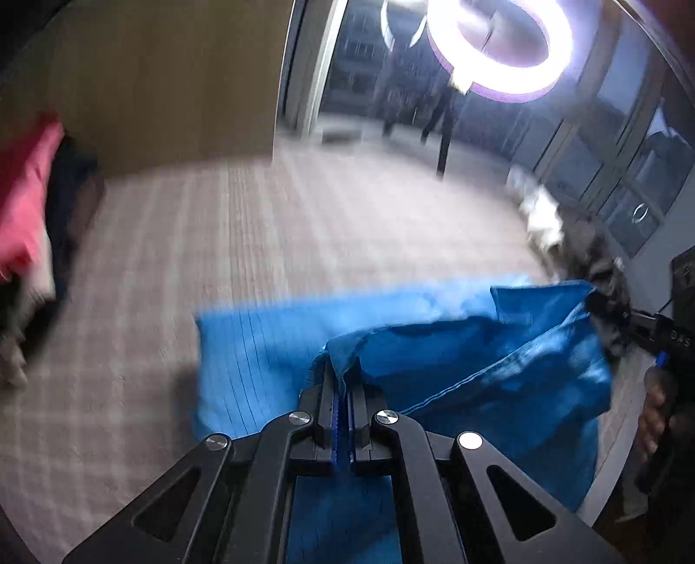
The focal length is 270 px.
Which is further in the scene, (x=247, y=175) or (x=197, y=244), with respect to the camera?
(x=247, y=175)

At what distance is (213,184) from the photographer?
266mm

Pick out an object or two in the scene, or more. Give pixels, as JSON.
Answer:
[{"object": "blue garment", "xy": [456, 355]}, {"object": "wooden panel", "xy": [165, 79]}, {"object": "tripod", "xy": [498, 48]}]

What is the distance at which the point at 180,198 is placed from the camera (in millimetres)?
242

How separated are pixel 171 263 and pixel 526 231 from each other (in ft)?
1.767

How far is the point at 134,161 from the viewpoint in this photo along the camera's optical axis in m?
0.254

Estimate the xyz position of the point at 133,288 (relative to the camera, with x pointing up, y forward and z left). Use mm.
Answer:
(2, 172, 177)

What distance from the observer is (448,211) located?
0.351 m

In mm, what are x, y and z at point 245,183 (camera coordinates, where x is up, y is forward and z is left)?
(125, 277, 115)

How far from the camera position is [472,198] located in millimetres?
406

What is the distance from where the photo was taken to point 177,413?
134 mm

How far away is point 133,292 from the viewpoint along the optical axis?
170 mm

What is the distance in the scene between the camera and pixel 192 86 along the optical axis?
0.755ft

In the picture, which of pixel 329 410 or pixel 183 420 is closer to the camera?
pixel 329 410

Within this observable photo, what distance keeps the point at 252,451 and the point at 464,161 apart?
25.78 inches

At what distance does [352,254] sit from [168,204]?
0.689ft

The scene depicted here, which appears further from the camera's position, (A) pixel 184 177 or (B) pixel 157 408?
(A) pixel 184 177

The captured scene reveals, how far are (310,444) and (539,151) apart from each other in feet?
3.509
